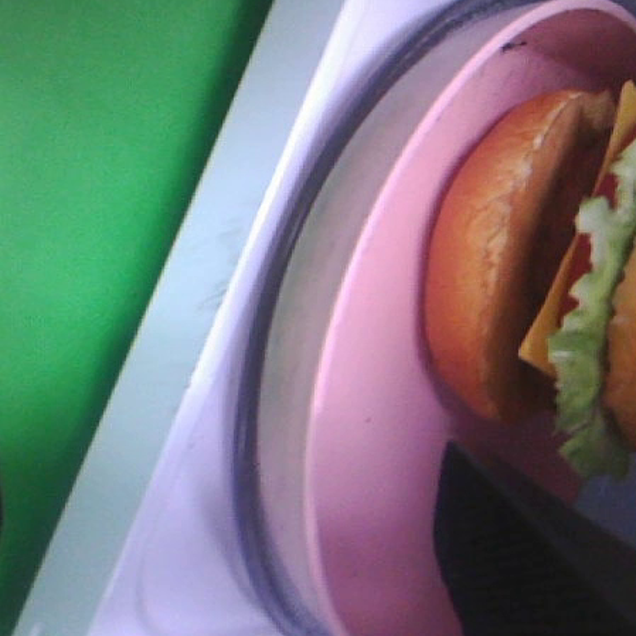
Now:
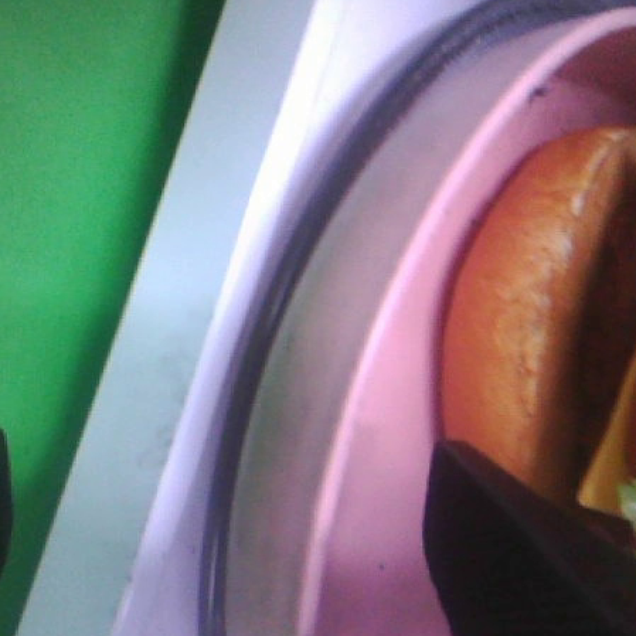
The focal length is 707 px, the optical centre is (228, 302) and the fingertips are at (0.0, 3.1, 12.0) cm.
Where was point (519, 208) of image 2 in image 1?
[494, 144]
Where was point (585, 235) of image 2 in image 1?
[542, 165]
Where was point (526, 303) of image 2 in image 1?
[492, 210]
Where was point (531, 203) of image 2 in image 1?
[504, 140]
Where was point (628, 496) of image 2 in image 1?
[553, 347]
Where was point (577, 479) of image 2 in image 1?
[519, 340]
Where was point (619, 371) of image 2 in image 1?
[557, 264]
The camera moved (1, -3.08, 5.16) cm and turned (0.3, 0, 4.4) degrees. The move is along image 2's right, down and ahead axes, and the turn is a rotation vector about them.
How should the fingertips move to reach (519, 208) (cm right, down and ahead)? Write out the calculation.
In image 1: (494, 144)
Lens distortion: small
With the camera's turn undone = (494, 144) rotated by (-0.3, 0, -4.4) degrees = (481, 128)
Disparity in y = 128 − 208 = -80 px
Pixels from centre = 128 − 302 = -174 px
Depth = (focal length × move down − pixels from centre × move ahead) / disparity = (707 × (-3.08) − (-174) × 5.16) / (-80) = (-2177.56 − (-897.84)) / (-80) = -1279.72 / (-80) = 16.0 cm
Right of the camera = (x − centre x) × depth / focal length = (519 − 228) × 16.0 / 707 = 6.6 cm
Down from the camera = (y − centre y) × depth / focal length = (208 − 302) × 16.0 / 707 = -2.1 cm
From the fingertips = (right, down, depth) − fingertips = (6.6, -2.1, 16.0) − (0.0, 3.1, 12.0) = (6.6, -5.2, 4.0) cm
Between the fingers? no
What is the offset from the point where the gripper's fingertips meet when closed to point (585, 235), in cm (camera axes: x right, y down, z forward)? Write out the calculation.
In image 1: (542, 165)
Lens distortion: small
With the camera's turn undone = (542, 165) rotated by (-0.3, 0, -4.4) degrees = (530, 145)
Disparity in y = 145 − 235 = -90 px
Pixels from centre = 145 − 302 = -157 px
Depth = (focal length × move down − pixels from centre × move ahead) / disparity = (707 × (-3.08) − (-157) × 5.16) / (-90) = (-2177.56 − (-810.12)) / (-90) = -1367.44 / (-90) = 15.2 cm
Right of the camera = (x − centre x) × depth / focal length = (585 − 228) × 15.2 / 707 = 7.7 cm
Down from the camera = (y − centre y) × depth / focal length = (235 − 302) × 15.2 / 707 = -1.4 cm
From the fingertips = (right, down, depth) − fingertips = (7.7, -1.4, 15.2) − (0.0, 3.1, 12.0) = (7.7, -4.5, 3.2) cm
Between the fingers? no
